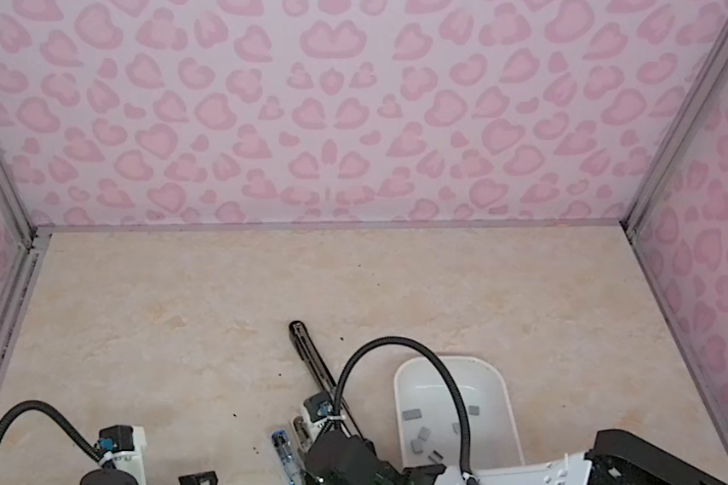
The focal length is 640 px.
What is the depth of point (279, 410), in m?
0.98
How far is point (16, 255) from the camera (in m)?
1.26
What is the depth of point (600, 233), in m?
1.23
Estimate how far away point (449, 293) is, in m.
1.13
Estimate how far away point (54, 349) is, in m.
1.06
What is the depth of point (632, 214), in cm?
123.5
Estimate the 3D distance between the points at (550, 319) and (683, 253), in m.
0.28
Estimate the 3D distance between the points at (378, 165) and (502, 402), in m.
0.48
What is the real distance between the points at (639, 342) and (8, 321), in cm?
108.6
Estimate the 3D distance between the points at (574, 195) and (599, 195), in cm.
4.8
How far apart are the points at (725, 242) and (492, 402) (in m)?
0.47
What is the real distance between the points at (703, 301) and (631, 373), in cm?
20.0
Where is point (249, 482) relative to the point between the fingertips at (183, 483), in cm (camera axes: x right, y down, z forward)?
7.8, 3.0, 9.8
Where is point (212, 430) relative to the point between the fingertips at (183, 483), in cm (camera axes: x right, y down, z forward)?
1.7, -3.2, 15.2
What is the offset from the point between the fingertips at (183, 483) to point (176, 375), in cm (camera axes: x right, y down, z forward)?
-5.0, -10.7, 21.7
